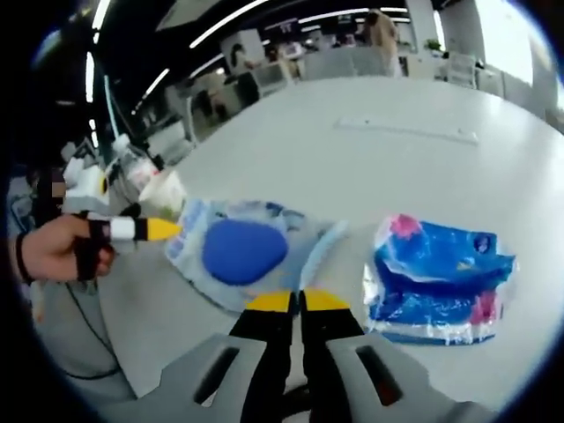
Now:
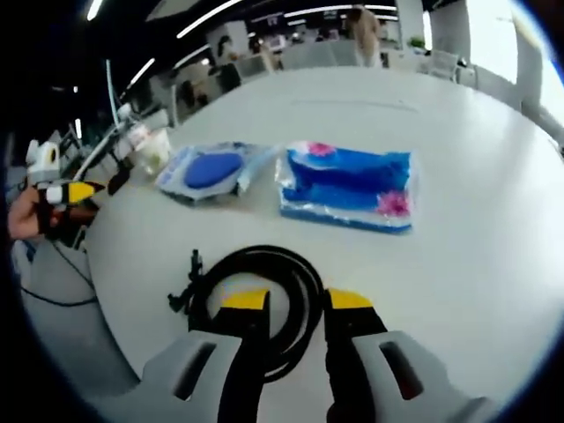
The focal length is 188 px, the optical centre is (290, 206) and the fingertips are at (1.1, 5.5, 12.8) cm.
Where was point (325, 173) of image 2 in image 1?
[427, 284]
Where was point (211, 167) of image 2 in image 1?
[243, 250]
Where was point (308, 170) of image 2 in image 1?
[407, 282]
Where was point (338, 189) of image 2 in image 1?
[435, 301]
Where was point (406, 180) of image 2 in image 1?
[502, 282]
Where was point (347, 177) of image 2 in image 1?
[450, 288]
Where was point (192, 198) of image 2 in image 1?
[221, 305]
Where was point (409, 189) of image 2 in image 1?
[501, 289]
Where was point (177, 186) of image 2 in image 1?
[195, 270]
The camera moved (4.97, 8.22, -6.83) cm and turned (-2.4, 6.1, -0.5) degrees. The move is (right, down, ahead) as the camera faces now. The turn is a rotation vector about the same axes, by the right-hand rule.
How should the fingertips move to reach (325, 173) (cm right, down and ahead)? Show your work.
Match in image 1: (427, 284)
Lens distortion: too large to triangulate
Depth by eye ≈ 17.5 cm
Right of the camera ≈ 3.4 cm
Down from the camera ≈ -3.2 cm
Offset = (right, down, depth) − fingertips = (3.4, -3.2, 17.5) − (1.1, 5.5, 12.8) = (2.3, -8.7, 4.7) cm
Would closing now pinch that exact spot? no
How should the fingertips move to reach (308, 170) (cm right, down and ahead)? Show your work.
Match in image 1: (407, 282)
Lens distortion: too large to triangulate
Depth by eye ≈ 18.1 cm
Right of the camera = (x − centre x) × depth / focal length = (308 − 290) × 18.1 / 188 = 1.7 cm
Down from the camera = (y − centre y) × depth / focal length = (170 − 206) × 18.1 / 188 = -3.5 cm
Offset = (right, down, depth) − fingertips = (1.7, -3.5, 18.1) − (1.1, 5.5, 12.8) = (0.6, -9.0, 5.3) cm
Would closing now pinch that exact spot? no
